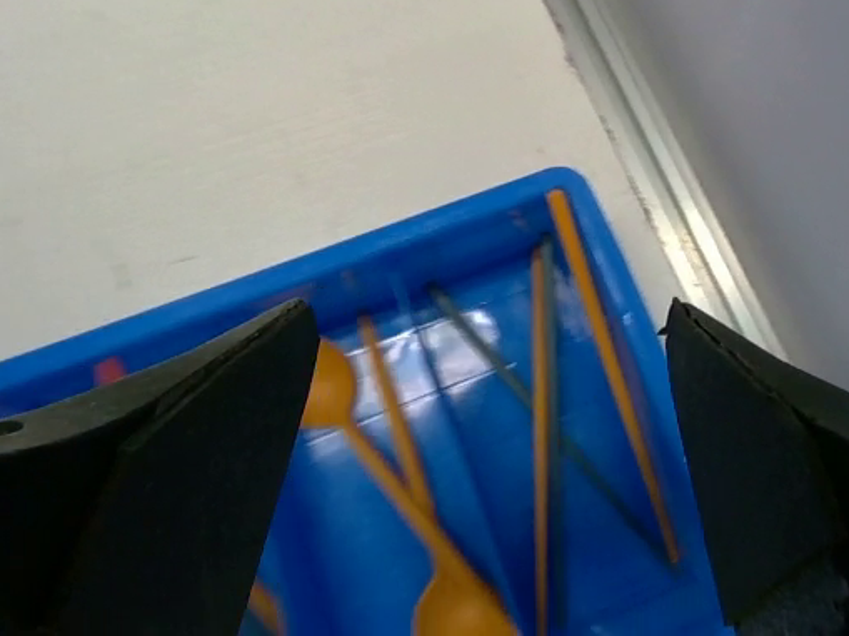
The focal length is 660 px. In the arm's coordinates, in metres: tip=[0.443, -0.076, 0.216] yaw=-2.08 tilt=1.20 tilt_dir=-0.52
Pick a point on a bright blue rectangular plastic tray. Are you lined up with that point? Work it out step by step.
Bright blue rectangular plastic tray: pixel (344, 568)
Going straight down, the gripper lands at: (498, 395)
Gap right in the image ≈ -0.072 m
Gap up in the image ≈ -0.081 m
Image right, in the arm's axes = (cos(yaw), sin(yaw)) = (cos(-2.08), sin(-2.08)) = (-0.487, -0.873)
Image up, in the arm's axes = (-sin(yaw), cos(yaw)) = (0.873, -0.487)
Move = gap right * image right + gap up * image up = -0.072 * (-0.487, -0.873) + (-0.081) * (0.873, -0.487) = (-0.036, 0.102) m
New position = tip + move = (0.443, -0.076) + (-0.036, 0.102) = (0.407, 0.026) m
Distance to move = sqrt((-0.036)^2 + 0.102^2) = 0.108 m
Lined up (within 0.02 m)? 0.108 >= 0.02, so no
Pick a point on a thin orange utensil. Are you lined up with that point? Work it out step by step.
Thin orange utensil: pixel (562, 217)
Going straight down, the gripper lands at: (498, 395)
Gap right in the image ≈ 0.028 m
Gap up in the image ≈ 0.067 m
Image right, in the arm's axes = (cos(yaw), sin(yaw)) = (cos(-2.08), sin(-2.08)) = (-0.487, -0.873)
Image up, in the arm's axes = (-sin(yaw), cos(yaw)) = (0.873, -0.487)
Move = gap right * image right + gap up * image up = 0.028 * (-0.487, -0.873) + 0.067 * (0.873, -0.487) = (0.045, -0.057) m
New position = tip + move = (0.443, -0.076) + (0.045, -0.057) = (0.488, -0.133) m
Distance to move = sqrt(0.045^2 + (-0.057)^2) = 0.073 m
Lined up (within 0.02 m)? 0.073 >= 0.02, so no
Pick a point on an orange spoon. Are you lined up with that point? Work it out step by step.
Orange spoon: pixel (459, 603)
Going straight down, the gripper lands at: (498, 395)
Gap right in the image ≈ -0.015 m
Gap up in the image ≈ -0.093 m
Image right, in the arm's axes = (cos(yaw), sin(yaw)) = (cos(-2.08), sin(-2.08)) = (-0.487, -0.873)
Image up, in the arm's axes = (-sin(yaw), cos(yaw)) = (0.873, -0.487)
Move = gap right * image right + gap up * image up = -0.015 * (-0.487, -0.873) + (-0.093) * (0.873, -0.487) = (-0.074, 0.058) m
New position = tip + move = (0.443, -0.076) + (-0.074, 0.058) = (0.369, -0.018) m
Distance to move = sqrt((-0.074)^2 + 0.058^2) = 0.094 m
Lined up (within 0.02 m)? 0.094 >= 0.02, so no
